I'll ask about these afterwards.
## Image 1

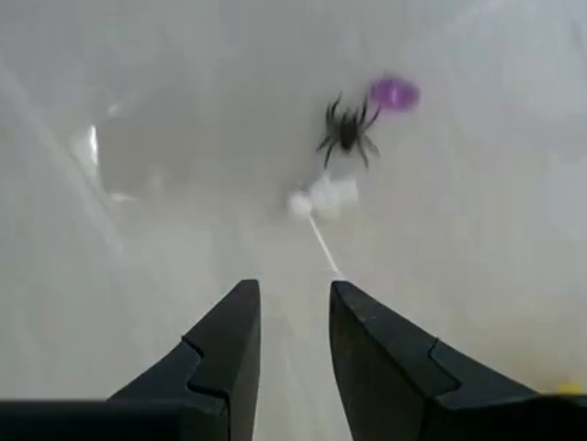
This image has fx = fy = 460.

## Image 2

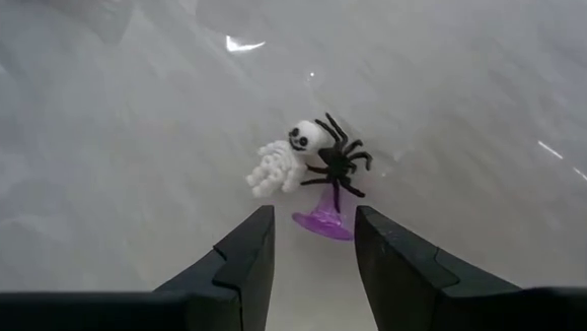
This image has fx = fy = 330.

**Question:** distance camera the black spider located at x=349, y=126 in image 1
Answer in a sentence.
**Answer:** The camera is 21.9 cm from the black spider located at x=349, y=126 in image 1.

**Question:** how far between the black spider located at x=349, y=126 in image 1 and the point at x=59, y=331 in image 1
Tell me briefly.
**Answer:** Straight line: 17.1 cm.

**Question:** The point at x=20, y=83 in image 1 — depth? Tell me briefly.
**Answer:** About 18.5 cm.

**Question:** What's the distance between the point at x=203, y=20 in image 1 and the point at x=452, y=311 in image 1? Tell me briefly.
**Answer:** roughly 19.6 cm

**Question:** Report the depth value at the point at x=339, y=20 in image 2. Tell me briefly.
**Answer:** About 12.0 cm from the camera.

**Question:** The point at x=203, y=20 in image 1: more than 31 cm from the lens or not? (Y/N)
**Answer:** N

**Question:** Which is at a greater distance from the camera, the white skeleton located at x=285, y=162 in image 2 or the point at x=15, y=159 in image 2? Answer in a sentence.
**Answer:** The more distant is the point at x=15, y=159 in image 2.

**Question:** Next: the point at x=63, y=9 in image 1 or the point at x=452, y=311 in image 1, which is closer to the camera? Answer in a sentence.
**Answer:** The closer one is the point at x=63, y=9 in image 1.

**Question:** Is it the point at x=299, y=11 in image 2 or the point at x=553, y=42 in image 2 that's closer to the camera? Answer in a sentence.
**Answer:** It looks like the point at x=553, y=42 in image 2 is nearer.

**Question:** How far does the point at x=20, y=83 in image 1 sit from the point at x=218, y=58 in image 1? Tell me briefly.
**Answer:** ~8.4 cm

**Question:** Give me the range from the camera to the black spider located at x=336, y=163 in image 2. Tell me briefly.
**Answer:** Roughly 11.8 cm from the viewpoint.

